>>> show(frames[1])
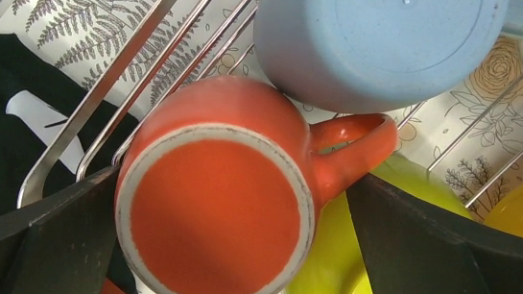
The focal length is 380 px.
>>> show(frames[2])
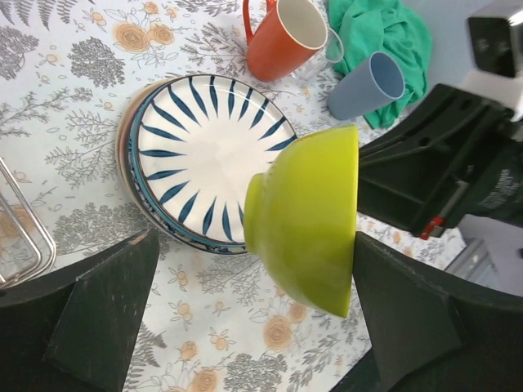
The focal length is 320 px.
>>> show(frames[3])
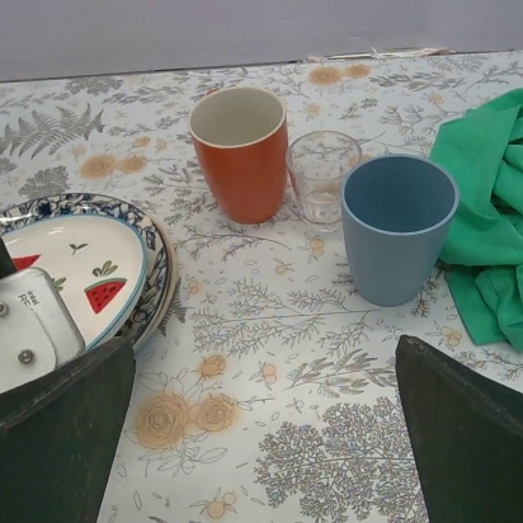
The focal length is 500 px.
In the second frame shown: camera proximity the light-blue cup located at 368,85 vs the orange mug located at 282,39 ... The orange mug.
